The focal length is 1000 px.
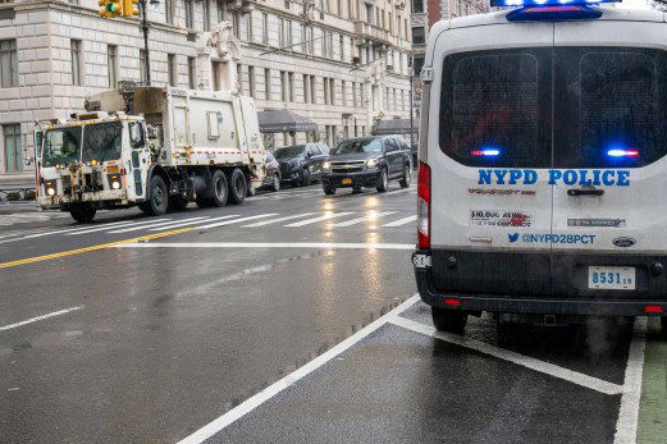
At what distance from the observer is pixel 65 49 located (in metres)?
38.7

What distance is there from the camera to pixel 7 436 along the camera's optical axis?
18.5 ft

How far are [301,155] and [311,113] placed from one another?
71.4 feet

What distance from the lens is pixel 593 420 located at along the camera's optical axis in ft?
18.9

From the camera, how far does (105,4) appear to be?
22.0 m

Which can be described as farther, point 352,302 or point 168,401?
point 352,302

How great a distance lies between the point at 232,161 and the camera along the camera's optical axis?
2975cm

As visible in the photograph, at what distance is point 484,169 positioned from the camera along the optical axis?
23.9 ft

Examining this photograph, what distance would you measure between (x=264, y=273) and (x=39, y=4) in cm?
2859

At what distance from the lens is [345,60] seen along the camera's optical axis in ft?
231

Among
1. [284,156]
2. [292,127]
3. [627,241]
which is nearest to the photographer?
[627,241]

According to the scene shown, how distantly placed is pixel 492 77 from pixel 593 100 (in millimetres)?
735

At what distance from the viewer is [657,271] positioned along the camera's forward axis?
7066 millimetres

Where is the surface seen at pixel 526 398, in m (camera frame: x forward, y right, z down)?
(6.23, 1.19, 1.09)

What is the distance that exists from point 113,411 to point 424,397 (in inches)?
75.7

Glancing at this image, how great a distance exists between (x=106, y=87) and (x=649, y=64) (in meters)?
36.0

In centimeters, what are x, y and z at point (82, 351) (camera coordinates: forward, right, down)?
(799, -201, 103)

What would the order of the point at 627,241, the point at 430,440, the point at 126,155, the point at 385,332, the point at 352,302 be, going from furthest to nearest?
the point at 126,155
the point at 352,302
the point at 385,332
the point at 627,241
the point at 430,440

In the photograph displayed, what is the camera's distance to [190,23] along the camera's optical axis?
4733 centimetres

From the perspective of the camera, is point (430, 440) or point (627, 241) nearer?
point (430, 440)

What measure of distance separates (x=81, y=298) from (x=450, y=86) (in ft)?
17.6

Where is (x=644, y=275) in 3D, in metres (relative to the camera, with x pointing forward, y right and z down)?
(7.09, 2.19, 0.38)
